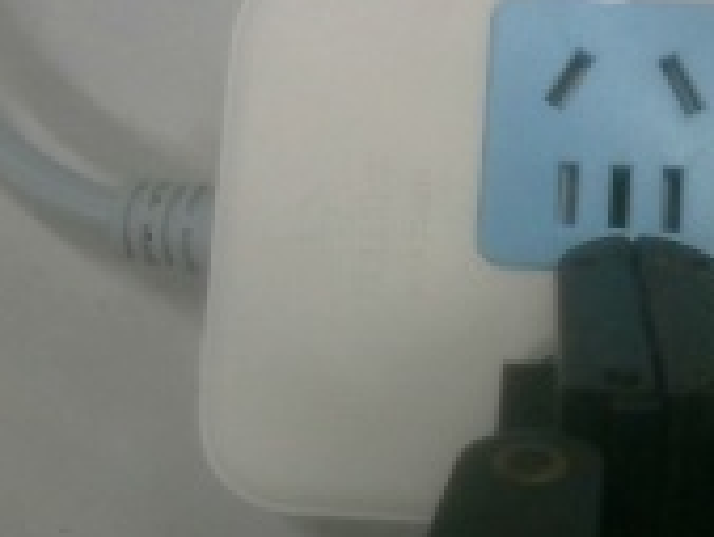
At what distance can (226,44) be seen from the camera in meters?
0.15

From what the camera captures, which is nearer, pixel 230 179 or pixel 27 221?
pixel 230 179

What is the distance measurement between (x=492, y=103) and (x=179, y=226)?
0.04 meters

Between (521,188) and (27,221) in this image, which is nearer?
(521,188)

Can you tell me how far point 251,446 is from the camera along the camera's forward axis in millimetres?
116

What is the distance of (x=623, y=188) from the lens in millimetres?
107

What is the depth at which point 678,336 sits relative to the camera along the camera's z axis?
0.08m

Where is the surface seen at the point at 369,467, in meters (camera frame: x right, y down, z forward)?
(0.002, 0.024, 0.112)

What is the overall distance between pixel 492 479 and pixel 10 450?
10.6cm

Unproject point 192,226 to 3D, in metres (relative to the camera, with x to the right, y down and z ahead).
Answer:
(-0.021, -0.006, 0.128)

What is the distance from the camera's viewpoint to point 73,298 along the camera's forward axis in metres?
0.15

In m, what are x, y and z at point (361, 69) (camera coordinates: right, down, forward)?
(0.001, -0.025, 0.116)

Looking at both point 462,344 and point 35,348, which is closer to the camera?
point 462,344

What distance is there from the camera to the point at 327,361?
0.375 ft

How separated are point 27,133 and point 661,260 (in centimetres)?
10.6

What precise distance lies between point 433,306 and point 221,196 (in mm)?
30

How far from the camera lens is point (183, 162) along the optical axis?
5.99 inches

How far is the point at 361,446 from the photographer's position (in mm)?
112

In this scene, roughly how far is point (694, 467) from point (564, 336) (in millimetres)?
16

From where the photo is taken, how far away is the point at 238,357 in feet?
0.38

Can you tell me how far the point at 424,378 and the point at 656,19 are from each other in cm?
5.2
